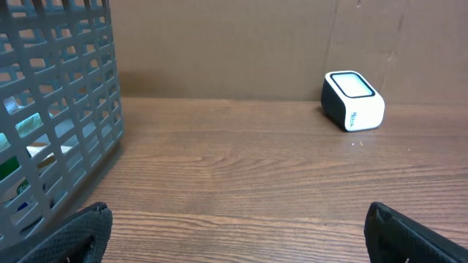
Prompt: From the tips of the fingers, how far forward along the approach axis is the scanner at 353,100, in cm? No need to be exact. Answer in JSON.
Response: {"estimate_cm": 37}

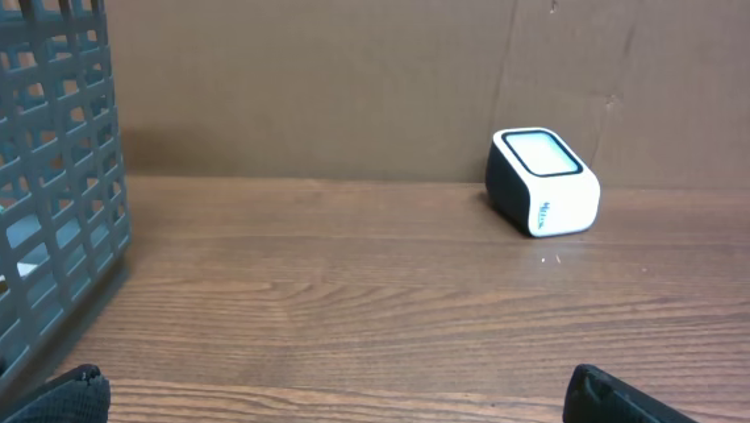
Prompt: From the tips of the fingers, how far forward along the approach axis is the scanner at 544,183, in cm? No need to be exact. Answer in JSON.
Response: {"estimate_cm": 36}

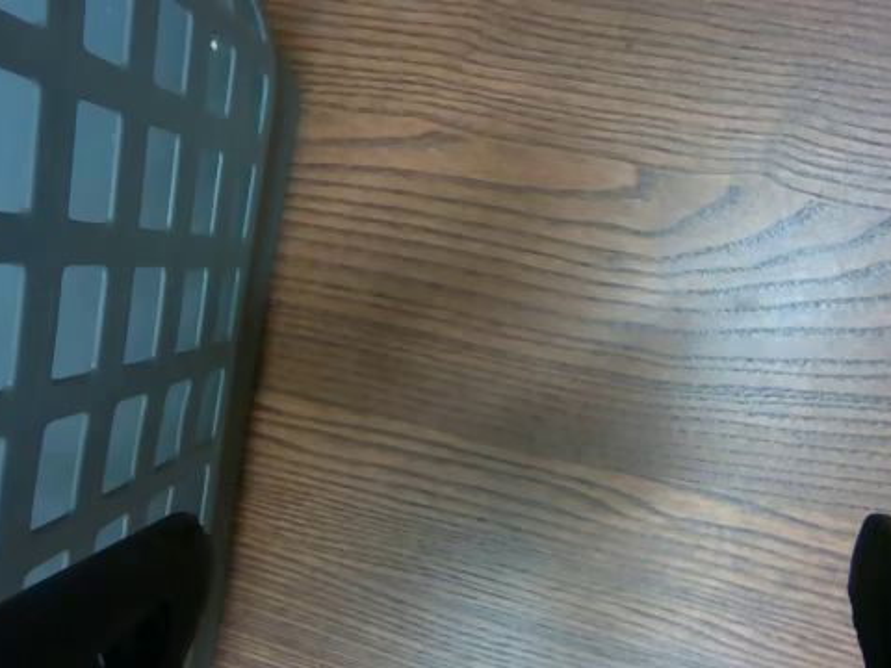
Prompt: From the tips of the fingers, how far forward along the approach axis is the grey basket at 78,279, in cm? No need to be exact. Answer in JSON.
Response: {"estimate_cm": 6}

